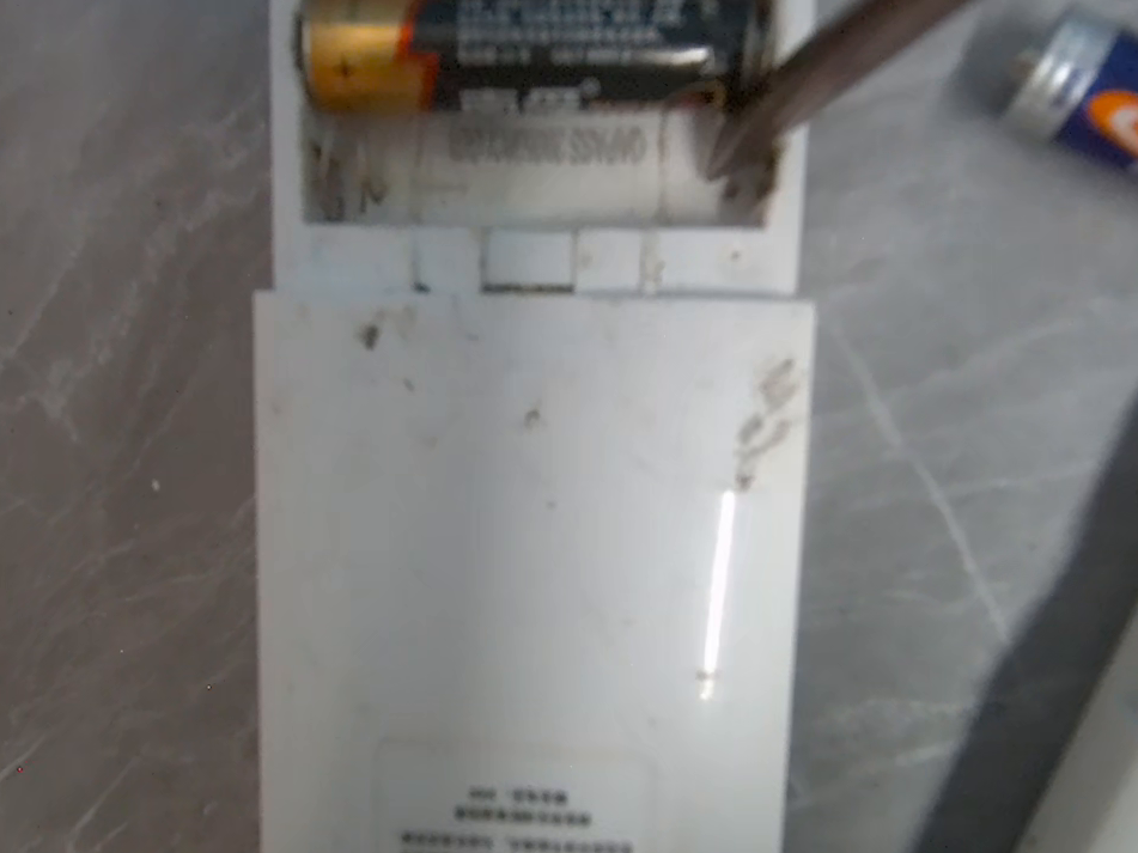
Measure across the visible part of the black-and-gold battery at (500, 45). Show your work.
Real span ~ 4.4 cm
Edge pixels: (302, 44), (766, 48)
Span in the image = sqrt((766 - 302)**2 + (48 - 44)**2) = 464 px
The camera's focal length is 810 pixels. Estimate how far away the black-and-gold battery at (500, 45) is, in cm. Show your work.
Depth = focal length * real span / span in the image = 810 * 4.4 / 464 = 7.7 cm
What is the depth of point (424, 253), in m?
0.079
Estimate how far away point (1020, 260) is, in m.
0.081
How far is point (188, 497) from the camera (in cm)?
12.7
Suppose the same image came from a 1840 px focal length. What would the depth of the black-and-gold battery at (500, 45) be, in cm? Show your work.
Depth = focal length * real span / span in the image = 1840 * 4.4 / 464 = 17.4 cm
